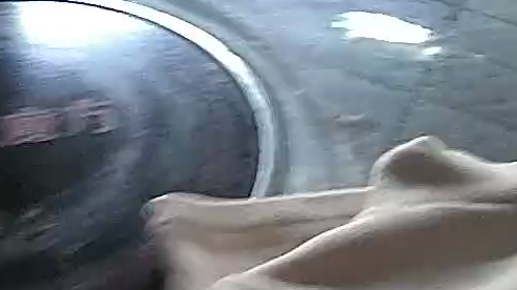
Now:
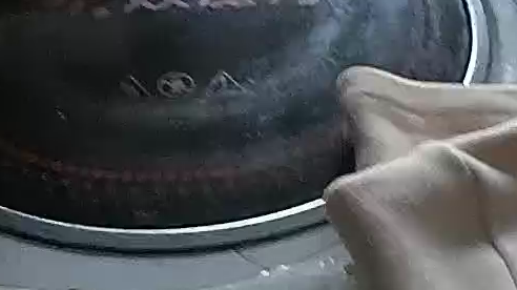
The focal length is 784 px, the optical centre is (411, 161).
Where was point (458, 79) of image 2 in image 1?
[251, 187]
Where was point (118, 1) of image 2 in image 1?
out of view
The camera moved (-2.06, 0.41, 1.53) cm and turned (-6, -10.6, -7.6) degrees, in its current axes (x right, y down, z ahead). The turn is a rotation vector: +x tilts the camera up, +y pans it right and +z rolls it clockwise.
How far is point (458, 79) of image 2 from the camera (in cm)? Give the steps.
In image 1: (251, 187)
Lens distortion: small
Corrected for the turn = (251, 187) rotated by (6, 10.6, 7.6) degrees = (401, 94)
Parallax in x = 401 − 458 = -57 px
Pixels from centre = 401 − 411 = -10 px
Depth = (focal length × move right − pixels from centre × move ahead) ÷ parallax = (784 × (-2.06) − (-10) × 1.53) ÷ (-57) = (-1615.04 − (-15.3)) ÷ (-57) = -1599.74 ÷ (-57) = 28.1 cm
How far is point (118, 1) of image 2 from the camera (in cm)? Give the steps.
In image 1: out of view, so can't triangulate
Estimated depth ≈ 27.3 cm
